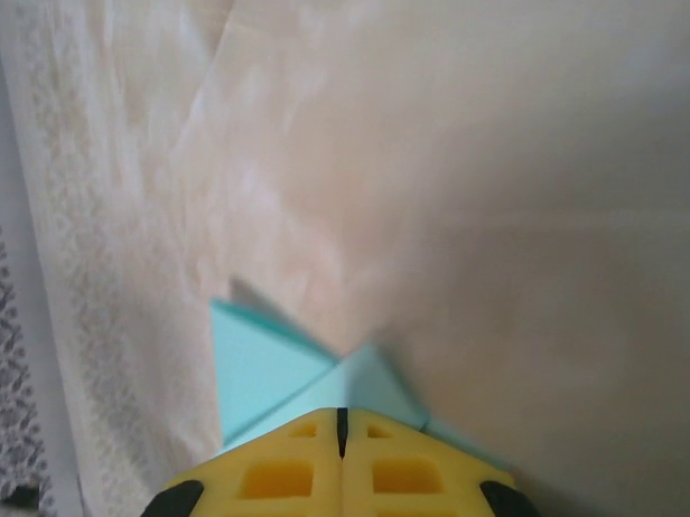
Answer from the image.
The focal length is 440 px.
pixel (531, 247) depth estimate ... 6.1 centimeters
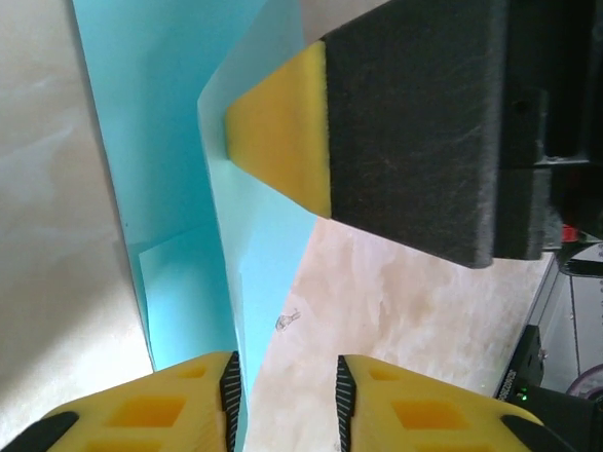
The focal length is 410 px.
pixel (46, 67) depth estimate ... 9.8 centimeters
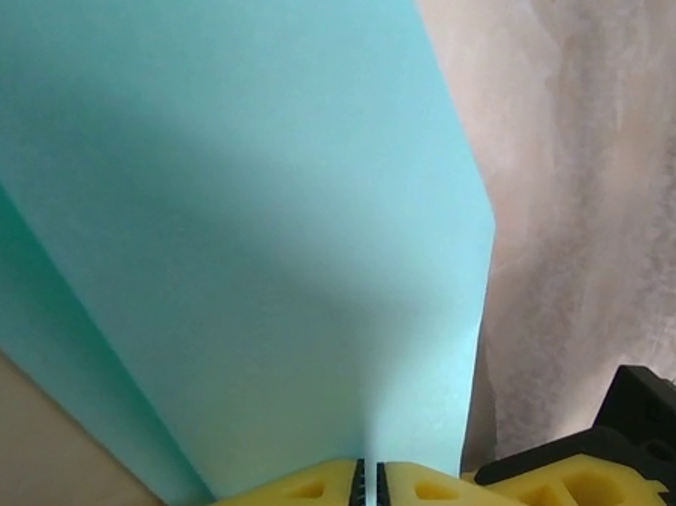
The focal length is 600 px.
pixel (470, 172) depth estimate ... 11.2 centimeters
